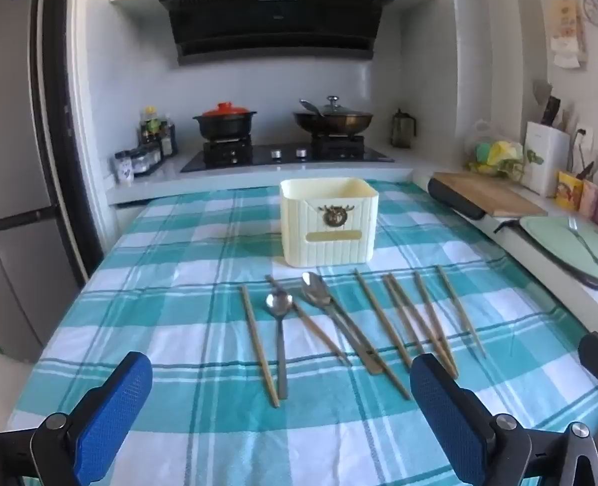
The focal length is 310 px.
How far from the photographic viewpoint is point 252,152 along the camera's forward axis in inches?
47.94

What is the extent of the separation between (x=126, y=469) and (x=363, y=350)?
302mm

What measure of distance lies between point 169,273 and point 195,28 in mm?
1090

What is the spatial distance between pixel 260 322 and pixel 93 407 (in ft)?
1.15

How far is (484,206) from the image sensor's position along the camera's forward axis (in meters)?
0.63

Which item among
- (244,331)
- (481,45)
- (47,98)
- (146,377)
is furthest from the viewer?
(481,45)

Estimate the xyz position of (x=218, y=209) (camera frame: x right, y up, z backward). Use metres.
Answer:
(-0.214, 0.093, -0.803)

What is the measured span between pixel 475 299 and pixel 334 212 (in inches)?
10.88

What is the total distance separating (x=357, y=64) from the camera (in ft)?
4.33

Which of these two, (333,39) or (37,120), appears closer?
(37,120)

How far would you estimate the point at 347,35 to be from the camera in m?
1.13

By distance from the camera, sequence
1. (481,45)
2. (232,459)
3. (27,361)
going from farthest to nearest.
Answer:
(27,361) > (481,45) > (232,459)

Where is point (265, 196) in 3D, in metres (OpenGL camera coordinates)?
(-0.096, 0.136, -0.881)

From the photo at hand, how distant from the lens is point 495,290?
1.506 feet

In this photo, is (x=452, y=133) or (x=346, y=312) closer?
(x=346, y=312)

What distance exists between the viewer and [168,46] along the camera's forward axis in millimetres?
1150

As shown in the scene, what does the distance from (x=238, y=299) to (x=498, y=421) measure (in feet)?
1.38

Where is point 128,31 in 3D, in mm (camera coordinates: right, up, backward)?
(-700, 926, -937)

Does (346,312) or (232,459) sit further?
(346,312)

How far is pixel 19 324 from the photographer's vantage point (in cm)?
96.1

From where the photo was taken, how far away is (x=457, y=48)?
2.869ft

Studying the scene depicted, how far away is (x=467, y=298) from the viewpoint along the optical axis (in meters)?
0.44

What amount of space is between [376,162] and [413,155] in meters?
0.29
